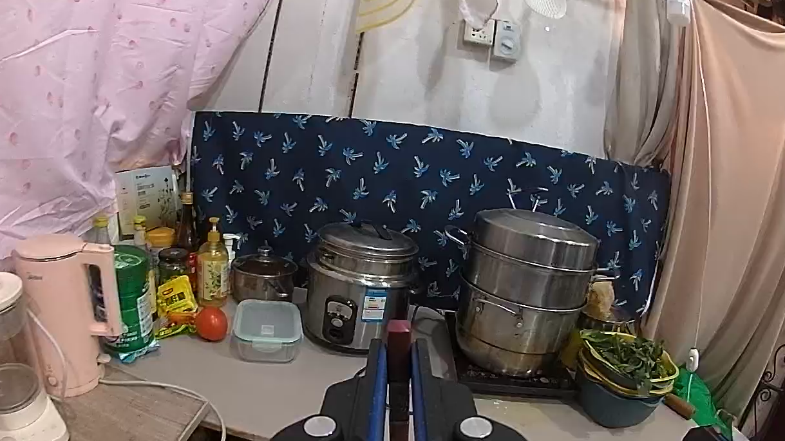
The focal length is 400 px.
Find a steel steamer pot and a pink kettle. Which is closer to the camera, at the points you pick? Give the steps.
Steel steamer pot: pixel (527, 273), depth ≈ 72.4 cm
Pink kettle: pixel (62, 309), depth ≈ 43.7 cm
Comparison: 43.7 < 72.4
Answer: pink kettle
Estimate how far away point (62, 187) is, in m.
0.561
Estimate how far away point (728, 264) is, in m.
0.904
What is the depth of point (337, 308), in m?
0.828
